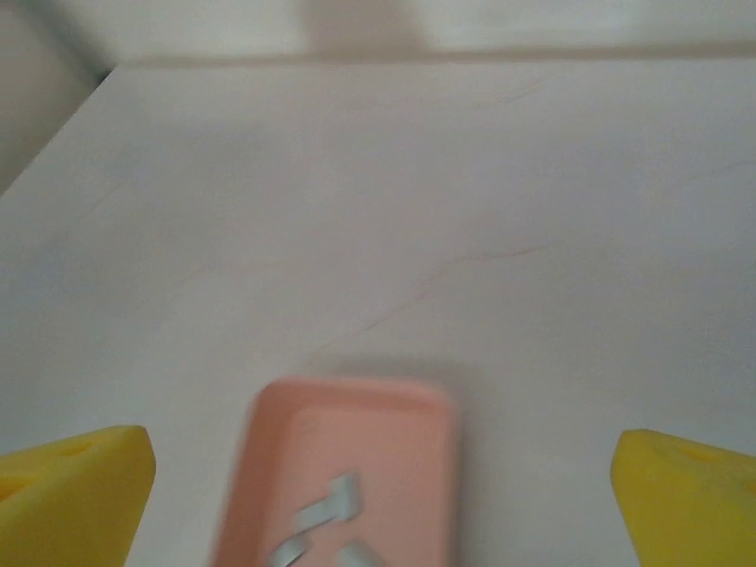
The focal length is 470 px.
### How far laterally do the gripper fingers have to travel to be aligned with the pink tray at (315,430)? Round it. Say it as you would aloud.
Left by four centimetres.

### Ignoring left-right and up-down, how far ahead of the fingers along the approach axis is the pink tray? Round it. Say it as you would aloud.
Seventeen centimetres.

